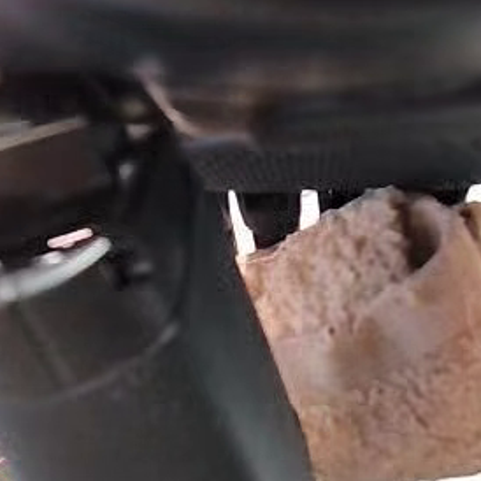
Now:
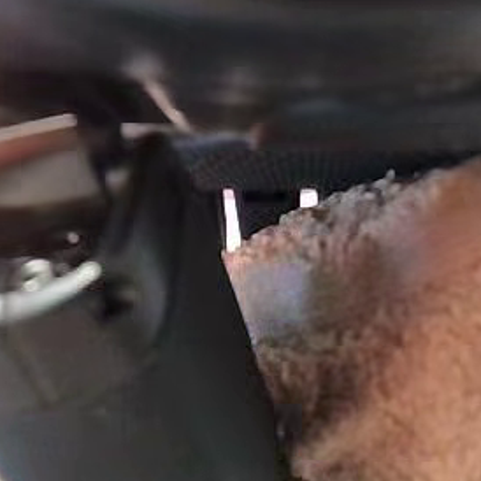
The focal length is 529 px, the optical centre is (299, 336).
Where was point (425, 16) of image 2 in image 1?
on the gripper
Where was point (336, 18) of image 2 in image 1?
on the gripper
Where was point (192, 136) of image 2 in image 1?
on the gripper
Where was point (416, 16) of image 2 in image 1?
on the gripper
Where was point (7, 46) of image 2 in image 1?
on the gripper
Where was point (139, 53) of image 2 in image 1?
on the gripper
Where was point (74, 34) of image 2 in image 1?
on the gripper
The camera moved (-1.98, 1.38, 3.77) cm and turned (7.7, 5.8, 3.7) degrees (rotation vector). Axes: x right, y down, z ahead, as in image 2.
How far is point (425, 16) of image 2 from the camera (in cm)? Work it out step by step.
Match in image 1: it moves with the camera, so can't triangulate
Estimated depth ≈ 4.8 cm
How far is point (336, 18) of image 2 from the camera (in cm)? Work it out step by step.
Match in image 1: it moves with the camera, so can't triangulate
Estimated depth ≈ 4.8 cm
